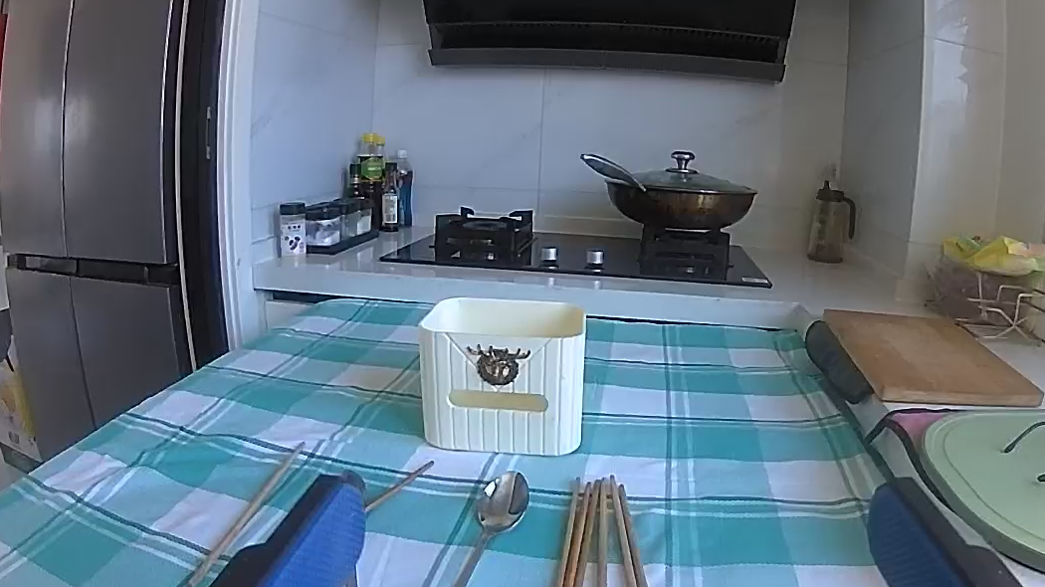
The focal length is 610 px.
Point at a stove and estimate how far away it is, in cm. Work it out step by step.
Pixel: (472, 240)
Opposite edges: (434, 234), (751, 260)
Apparent span = sqrt((751 - 434)^2 + (260 - 234)^2) = 318 px
Physical span: about 69.1 cm
Distance = focal length * physical span / apparent span = 610 * 69.1 / 318 = 132.6 cm
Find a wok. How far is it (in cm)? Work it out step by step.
Pixel: (660, 199)
Opposite edges: (607, 185), (756, 195)
Apparent span = sqrt((756 - 607)^2 + (195 - 185)^2) = 149 px
Physical span: about 30.3 cm
Distance = focal length * physical span / apparent span = 610 * 30.3 / 149 = 124.0 cm
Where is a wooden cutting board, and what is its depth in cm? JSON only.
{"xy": [914, 361], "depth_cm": 66.9}
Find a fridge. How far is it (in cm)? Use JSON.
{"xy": [117, 222], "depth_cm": 99.5}
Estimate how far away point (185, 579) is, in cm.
33.4
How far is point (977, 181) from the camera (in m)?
1.011
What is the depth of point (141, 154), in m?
0.955
